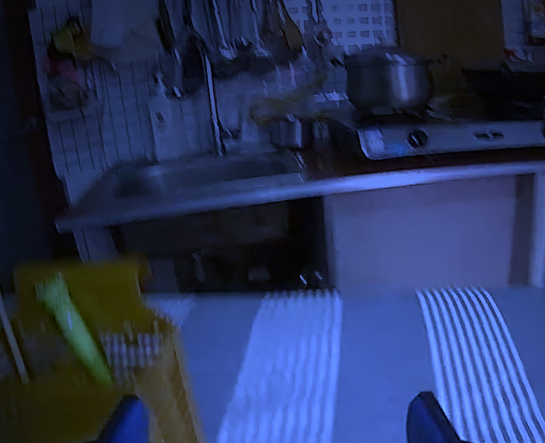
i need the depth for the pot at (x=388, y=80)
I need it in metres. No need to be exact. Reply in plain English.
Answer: Approximately 1.2 metres.
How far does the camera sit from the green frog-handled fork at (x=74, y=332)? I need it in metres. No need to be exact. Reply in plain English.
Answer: I'd estimate 0.3 metres.
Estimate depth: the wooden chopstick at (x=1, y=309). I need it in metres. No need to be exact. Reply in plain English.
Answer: That's 0.3 metres.
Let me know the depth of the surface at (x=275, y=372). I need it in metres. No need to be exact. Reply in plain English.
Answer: 0.4 metres, roughly.
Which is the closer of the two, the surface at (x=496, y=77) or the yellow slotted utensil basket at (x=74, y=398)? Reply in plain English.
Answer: the yellow slotted utensil basket at (x=74, y=398)
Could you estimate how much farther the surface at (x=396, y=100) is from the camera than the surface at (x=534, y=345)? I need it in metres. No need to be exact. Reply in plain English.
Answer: My estimate is 0.8 metres.
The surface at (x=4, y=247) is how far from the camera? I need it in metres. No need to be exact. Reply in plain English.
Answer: Somewhere near 1.6 metres.
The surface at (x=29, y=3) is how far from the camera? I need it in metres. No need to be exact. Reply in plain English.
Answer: 1.4 metres from the camera.
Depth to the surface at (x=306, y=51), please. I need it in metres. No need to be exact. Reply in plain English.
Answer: 1.5 metres from the camera.
